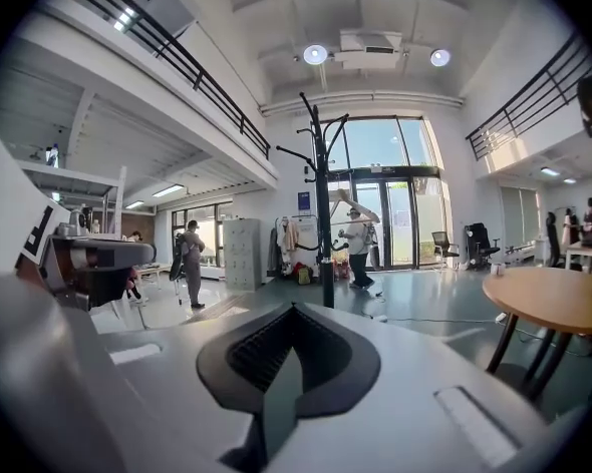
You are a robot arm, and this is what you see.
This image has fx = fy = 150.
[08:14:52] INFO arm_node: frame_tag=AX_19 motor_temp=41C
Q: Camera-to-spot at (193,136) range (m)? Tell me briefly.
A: Roughly 1.47 meters from the viewpoint.
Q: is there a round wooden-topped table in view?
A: yes
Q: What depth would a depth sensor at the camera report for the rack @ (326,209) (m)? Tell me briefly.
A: It's about 0.65 meters away.
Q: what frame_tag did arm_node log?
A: The logged frame_tag is AX_19.
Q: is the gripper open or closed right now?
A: can't tell for sure
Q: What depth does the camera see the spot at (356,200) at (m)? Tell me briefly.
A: 3.75 meters.
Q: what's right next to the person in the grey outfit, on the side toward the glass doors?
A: a grey locker cabinet
